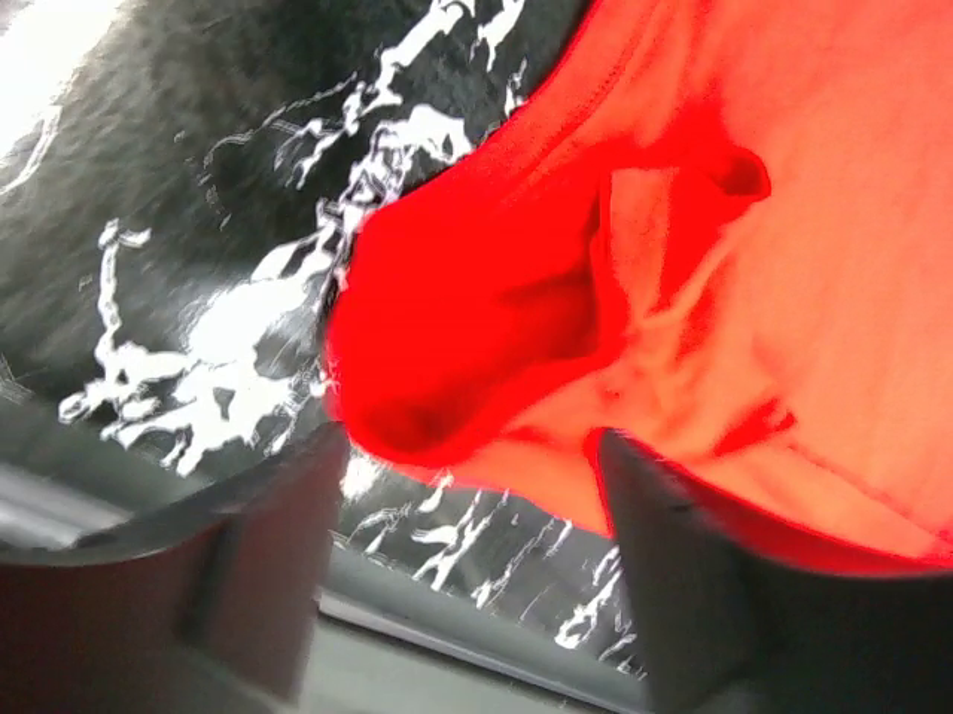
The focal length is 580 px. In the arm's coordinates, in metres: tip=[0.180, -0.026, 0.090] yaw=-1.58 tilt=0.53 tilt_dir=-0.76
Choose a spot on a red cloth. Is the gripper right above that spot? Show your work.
Red cloth: at (603, 271)
Where the gripper would land: (392, 320)
Error right in the image ≈ 0.084 m
Error up in the image ≈ 0.012 m
Image right, in the arm's axes = (cos(yaw), sin(yaw)) = (cos(-1.58), sin(-1.58)) = (-0.009, -1.000)
Image up, in the arm's axes = (-sin(yaw), cos(yaw)) = (1.000, -0.009)
Move = error right × image right + error up × image up = 0.084 × (-0.009, -1.000) + 0.012 × (1.000, -0.009) = (0.011, -0.084) m
New position = tip + move = (0.180, -0.026) + (0.011, -0.084) = (0.191, -0.110) m
Distance to move = √(0.011² + (-0.084)²) = 0.085 m
Lined up (within 0.02 m)? 0.085 ≥ 0.02, so no
